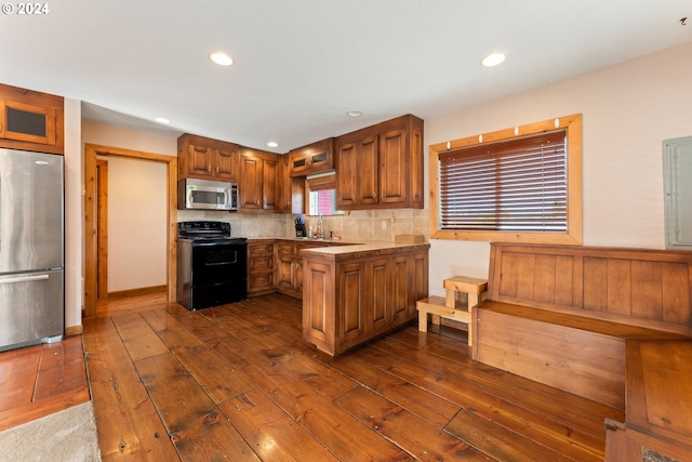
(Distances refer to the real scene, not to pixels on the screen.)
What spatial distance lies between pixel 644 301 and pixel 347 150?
3311 millimetres

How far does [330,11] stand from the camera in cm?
167

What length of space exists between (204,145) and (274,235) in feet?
6.45

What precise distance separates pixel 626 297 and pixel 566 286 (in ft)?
1.17

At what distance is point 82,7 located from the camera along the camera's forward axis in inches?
64.2

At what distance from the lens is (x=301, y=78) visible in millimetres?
2453

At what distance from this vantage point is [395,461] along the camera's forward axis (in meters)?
1.38

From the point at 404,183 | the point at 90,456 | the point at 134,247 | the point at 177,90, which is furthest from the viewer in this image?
the point at 134,247

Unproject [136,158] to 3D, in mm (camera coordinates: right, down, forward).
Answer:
(-2958, -1024, 3910)

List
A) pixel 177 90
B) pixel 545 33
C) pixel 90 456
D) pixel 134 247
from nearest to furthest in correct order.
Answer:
pixel 90 456 → pixel 545 33 → pixel 177 90 → pixel 134 247

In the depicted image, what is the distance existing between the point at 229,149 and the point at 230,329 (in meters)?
2.79

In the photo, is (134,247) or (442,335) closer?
(442,335)

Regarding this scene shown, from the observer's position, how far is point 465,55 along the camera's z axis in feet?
6.93

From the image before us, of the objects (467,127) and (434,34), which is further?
(467,127)

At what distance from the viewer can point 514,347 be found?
2.21 metres

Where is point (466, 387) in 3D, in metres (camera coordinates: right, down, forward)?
(0.87, 1.14, 2.01)

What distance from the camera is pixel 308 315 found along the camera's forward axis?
2672 millimetres

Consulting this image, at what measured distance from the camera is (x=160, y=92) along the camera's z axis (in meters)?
2.71

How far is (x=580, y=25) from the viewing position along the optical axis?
1.79 meters

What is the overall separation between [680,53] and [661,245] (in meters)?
1.41

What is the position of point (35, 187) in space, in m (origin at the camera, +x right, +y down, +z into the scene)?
(-2.92, -0.41, 2.60)

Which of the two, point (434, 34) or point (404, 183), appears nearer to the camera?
point (434, 34)

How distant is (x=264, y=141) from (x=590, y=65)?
390 cm
